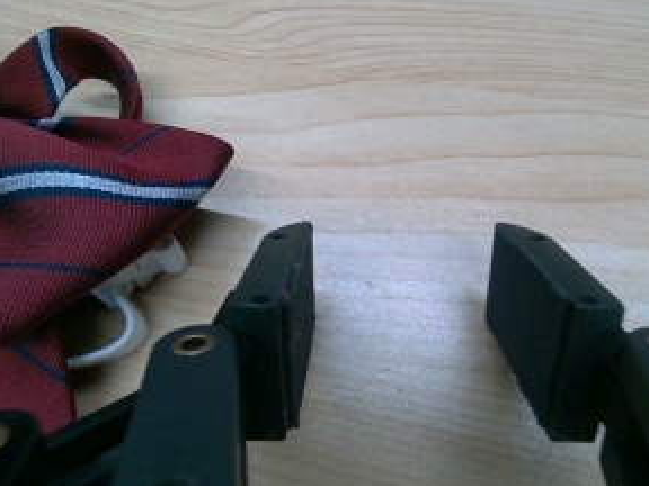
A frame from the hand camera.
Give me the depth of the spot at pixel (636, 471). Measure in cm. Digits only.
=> 5.9
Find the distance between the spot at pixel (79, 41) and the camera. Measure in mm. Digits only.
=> 136
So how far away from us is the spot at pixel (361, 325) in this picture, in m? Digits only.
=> 0.113
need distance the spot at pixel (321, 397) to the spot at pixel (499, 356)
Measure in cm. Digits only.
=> 4.1
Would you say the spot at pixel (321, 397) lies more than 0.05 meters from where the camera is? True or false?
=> True
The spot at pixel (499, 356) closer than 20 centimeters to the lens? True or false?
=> True
